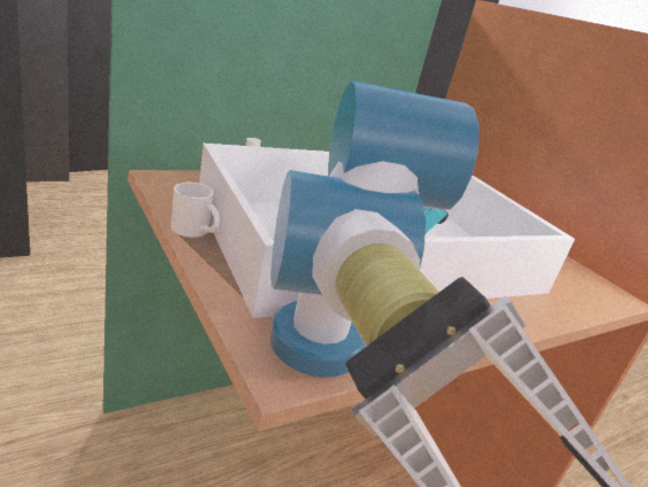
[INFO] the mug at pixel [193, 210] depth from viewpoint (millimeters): 874
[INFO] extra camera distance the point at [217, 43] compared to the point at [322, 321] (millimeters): 579
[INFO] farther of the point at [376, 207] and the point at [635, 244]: point at [635, 244]
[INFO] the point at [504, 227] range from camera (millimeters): 1078
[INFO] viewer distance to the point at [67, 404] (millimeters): 1614
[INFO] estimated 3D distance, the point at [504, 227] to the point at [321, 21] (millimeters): 714
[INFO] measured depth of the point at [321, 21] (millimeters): 1326
